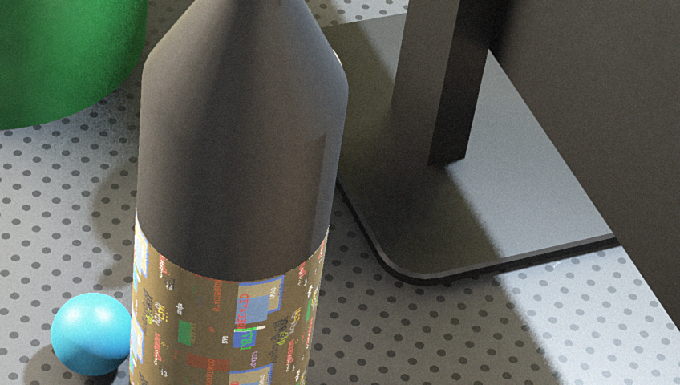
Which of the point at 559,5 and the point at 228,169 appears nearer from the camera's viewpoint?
the point at 228,169

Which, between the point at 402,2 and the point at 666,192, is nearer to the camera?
the point at 666,192

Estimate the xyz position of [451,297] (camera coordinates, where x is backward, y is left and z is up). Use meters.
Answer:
(-1.009, -0.063, -0.059)

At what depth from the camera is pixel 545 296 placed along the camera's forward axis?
1.017 meters

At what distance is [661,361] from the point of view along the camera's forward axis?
992 mm

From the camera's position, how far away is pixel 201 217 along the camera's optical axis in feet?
2.511

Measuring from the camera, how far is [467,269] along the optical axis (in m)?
1.013

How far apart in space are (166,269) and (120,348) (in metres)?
0.135

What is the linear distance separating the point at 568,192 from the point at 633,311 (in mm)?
89

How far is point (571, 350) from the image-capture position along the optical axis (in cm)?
99.0

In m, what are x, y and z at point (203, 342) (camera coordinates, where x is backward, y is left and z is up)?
(-0.820, 0.062, -0.068)

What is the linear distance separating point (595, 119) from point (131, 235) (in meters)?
0.273

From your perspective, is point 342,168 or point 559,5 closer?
point 559,5

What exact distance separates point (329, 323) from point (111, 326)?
0.130 metres

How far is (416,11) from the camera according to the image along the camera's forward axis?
1.038m

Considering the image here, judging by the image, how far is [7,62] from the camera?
1.028 meters

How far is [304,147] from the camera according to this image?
745mm
